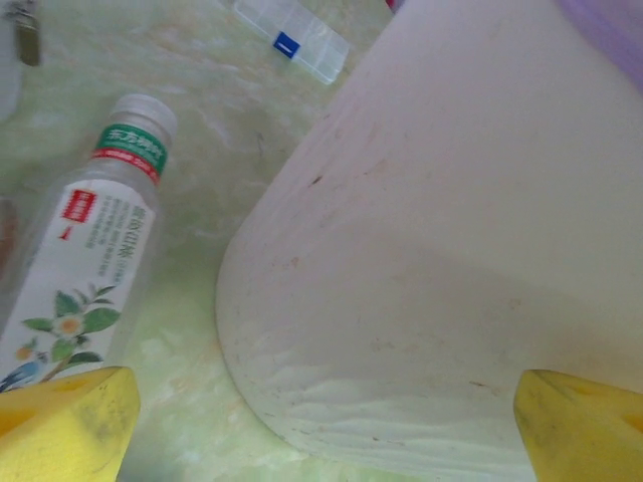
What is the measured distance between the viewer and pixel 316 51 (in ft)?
1.407

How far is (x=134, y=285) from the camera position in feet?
0.638

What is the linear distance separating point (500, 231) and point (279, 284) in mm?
112

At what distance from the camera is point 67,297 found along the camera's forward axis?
0.575 ft

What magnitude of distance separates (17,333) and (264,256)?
0.109 m

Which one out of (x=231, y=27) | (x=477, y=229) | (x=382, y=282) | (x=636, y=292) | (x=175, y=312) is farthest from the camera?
(x=231, y=27)

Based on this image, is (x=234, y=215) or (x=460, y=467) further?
(x=234, y=215)

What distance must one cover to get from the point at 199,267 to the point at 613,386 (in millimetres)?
244

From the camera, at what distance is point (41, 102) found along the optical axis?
10.33 inches

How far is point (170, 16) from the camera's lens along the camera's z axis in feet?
1.171

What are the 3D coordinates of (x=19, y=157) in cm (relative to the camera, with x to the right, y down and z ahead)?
(-18.7, -5.2, 24.2)

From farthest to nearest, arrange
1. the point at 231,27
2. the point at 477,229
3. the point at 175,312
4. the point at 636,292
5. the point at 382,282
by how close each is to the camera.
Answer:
the point at 231,27, the point at 175,312, the point at 382,282, the point at 477,229, the point at 636,292

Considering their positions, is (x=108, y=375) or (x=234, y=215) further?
(x=234, y=215)

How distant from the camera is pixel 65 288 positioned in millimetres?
177

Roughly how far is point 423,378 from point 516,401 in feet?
0.130

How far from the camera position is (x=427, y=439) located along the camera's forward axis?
146mm

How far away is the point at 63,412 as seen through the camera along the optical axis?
0.067m

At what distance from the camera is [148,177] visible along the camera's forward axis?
23.3cm

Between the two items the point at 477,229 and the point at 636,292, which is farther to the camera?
the point at 477,229

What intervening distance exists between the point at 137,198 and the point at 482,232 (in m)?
0.179

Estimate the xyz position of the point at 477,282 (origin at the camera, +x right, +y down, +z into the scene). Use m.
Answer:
(0.042, 0.011, 0.105)

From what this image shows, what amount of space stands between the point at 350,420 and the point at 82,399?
0.128 metres

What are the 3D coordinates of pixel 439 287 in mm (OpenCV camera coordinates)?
(34, 14, 115)
